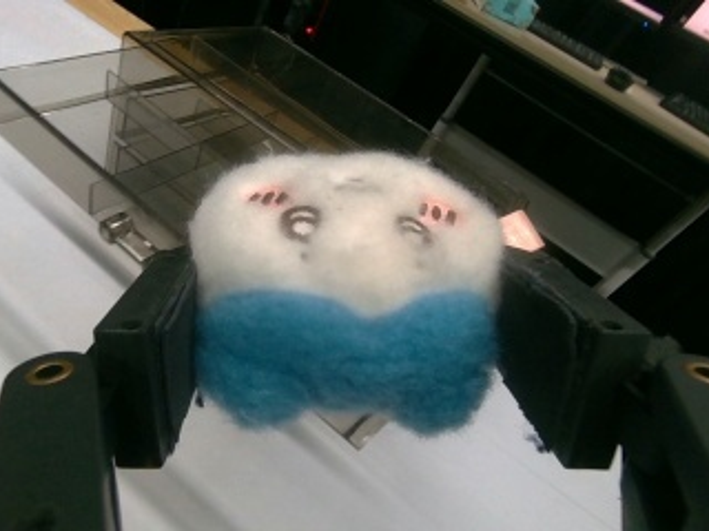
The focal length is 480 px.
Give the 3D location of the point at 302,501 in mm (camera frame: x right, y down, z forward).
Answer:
(-25, 110, 223)

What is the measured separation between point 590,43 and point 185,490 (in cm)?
174.6

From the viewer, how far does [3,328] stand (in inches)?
8.40

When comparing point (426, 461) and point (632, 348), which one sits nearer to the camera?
point (632, 348)

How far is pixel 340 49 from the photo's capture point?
1.68m

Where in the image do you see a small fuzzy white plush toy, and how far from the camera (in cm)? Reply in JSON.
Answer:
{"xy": [344, 302], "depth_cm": 7.8}

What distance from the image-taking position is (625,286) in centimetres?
200.4

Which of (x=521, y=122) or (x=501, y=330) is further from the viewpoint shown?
(x=521, y=122)

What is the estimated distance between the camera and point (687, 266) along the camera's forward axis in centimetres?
187.2

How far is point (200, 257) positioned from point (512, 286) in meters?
0.06

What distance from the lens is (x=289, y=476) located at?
0.23 metres

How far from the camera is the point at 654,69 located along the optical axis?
150.4cm

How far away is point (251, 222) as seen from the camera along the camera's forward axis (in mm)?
83

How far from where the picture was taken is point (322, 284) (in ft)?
0.26

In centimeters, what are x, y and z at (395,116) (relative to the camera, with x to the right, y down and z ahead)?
(2.7, -10.3, 33.5)

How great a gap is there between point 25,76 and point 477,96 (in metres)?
1.60

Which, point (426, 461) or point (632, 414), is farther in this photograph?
point (426, 461)

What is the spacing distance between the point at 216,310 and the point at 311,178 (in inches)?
1.21
